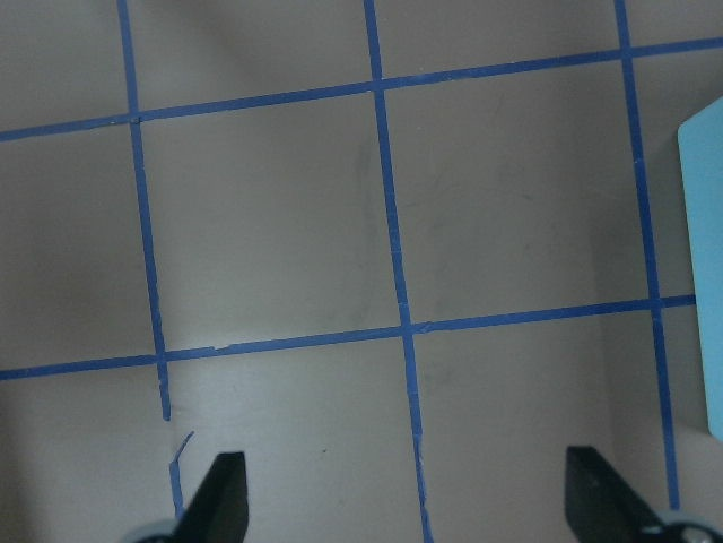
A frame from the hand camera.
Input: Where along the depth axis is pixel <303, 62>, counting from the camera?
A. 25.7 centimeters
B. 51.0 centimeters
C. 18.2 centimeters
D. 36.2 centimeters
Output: B. 51.0 centimeters
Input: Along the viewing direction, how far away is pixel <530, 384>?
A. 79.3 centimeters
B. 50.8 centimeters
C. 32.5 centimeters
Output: B. 50.8 centimeters
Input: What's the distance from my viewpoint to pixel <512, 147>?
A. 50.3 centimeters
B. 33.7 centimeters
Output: A. 50.3 centimeters
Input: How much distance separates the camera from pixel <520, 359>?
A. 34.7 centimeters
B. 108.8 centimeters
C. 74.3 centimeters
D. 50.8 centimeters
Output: D. 50.8 centimeters
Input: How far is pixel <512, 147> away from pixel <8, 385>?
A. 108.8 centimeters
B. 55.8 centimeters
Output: B. 55.8 centimeters
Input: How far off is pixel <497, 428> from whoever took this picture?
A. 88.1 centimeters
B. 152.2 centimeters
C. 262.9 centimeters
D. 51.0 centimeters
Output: D. 51.0 centimeters
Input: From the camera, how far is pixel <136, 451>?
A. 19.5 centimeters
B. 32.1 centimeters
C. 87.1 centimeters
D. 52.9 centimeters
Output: D. 52.9 centimeters
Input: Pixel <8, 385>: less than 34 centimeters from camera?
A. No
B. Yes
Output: A. No
